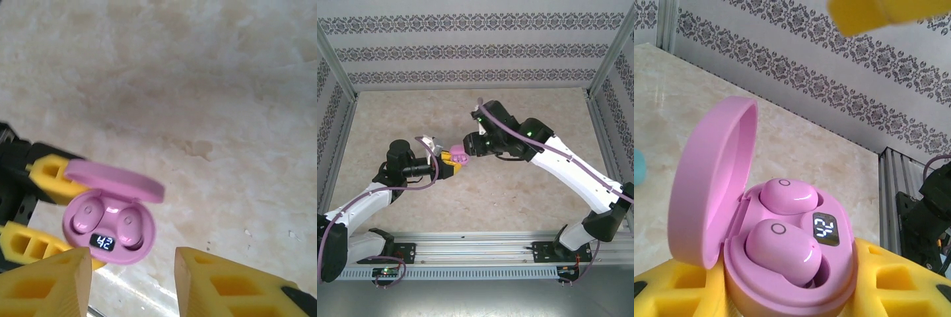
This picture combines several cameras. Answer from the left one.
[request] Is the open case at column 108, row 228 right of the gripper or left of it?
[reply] left
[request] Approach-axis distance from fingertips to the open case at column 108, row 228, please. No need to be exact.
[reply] 0.06 m
